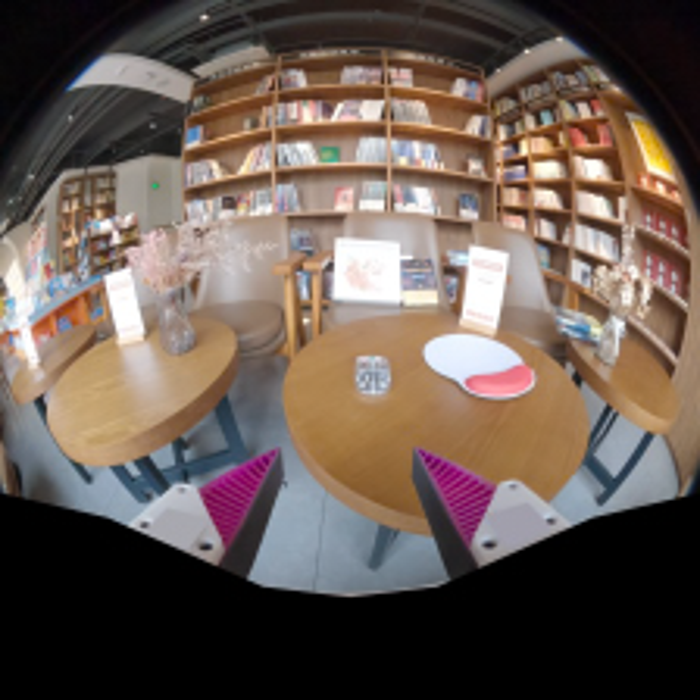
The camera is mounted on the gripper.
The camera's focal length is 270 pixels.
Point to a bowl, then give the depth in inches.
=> Not in view
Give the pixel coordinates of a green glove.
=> Can't see any green glove
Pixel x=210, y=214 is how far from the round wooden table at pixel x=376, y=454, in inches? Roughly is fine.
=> Roughly 93 inches
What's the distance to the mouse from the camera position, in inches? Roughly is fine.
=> Roughly 19 inches
